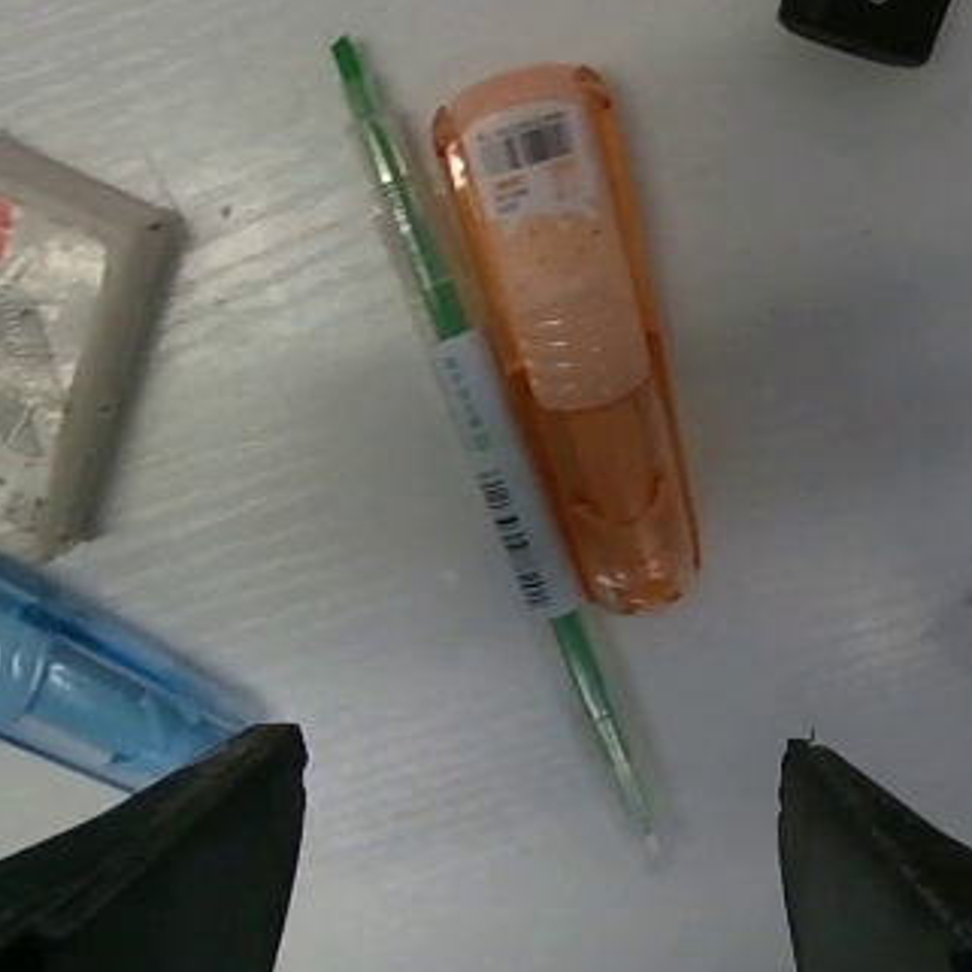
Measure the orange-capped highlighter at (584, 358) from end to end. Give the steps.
True size ~ 8.3 cm
Endpoints: (510, 75), (650, 608)
Apparent size = sqrt((650 - 510)**2 + (608 - 75)**2) = 551 px
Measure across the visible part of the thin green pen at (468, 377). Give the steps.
True size ~ 13.6 cm
Endpoints: (342, 41), (634, 818)
Apparent size = sqrt((634 - 342)**2 + (818 - 41)**2) = 830 px
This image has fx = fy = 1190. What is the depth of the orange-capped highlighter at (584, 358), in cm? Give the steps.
Depth = focal length * true size / apparent size = 1190 * 8.3 / 551 = 17.9 cm
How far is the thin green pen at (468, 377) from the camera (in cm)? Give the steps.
Depth = focal length * true size / apparent size = 1190 * 13.6 / 830 = 19.5 cm
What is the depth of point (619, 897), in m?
0.223
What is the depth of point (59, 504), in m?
0.177
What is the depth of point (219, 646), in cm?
20.1
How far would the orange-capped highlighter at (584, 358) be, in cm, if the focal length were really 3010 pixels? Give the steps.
Depth = focal length * true size / apparent size = 3010 * 8.3 / 551 = 45.3 cm
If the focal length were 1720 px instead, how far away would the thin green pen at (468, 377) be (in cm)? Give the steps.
Depth = focal length * true size / apparent size = 1720 * 13.6 / 830 = 28.2 cm
